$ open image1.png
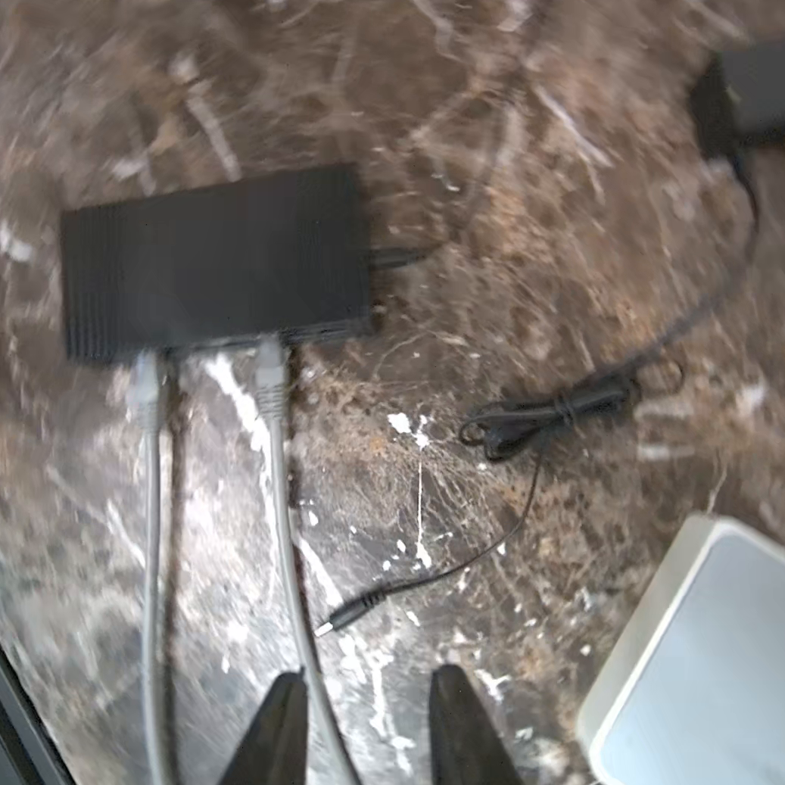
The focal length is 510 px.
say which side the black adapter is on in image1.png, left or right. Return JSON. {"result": "right"}
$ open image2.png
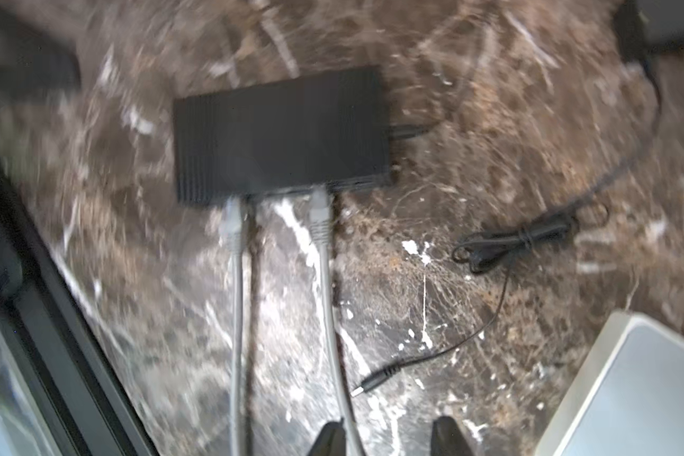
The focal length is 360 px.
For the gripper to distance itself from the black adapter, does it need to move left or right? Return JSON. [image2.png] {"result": "left"}
